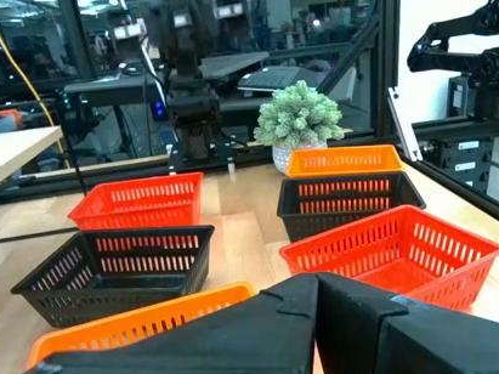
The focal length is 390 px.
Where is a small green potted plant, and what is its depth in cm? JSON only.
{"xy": [301, 115], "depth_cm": 59.4}
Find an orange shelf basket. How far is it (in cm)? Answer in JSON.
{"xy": [336, 162], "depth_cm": 58.0}
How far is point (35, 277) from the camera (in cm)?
34.6
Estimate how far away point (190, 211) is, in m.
0.451
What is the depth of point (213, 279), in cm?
40.6
